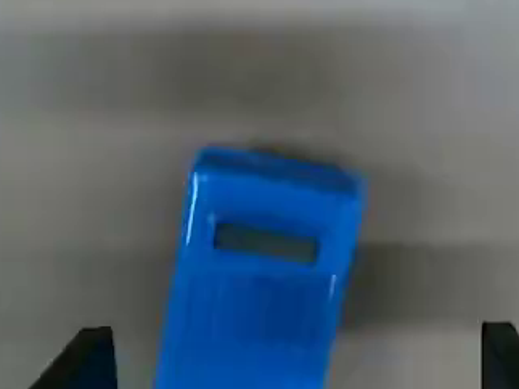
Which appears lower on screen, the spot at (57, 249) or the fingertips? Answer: The fingertips are lower in the shot.
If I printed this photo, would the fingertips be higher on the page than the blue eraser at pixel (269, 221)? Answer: No.
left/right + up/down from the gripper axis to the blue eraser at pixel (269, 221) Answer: Move the gripper 1.1cm left and 2.0cm up.
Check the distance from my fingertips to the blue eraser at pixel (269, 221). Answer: About 3.4cm from the blue eraser at pixel (269, 221).
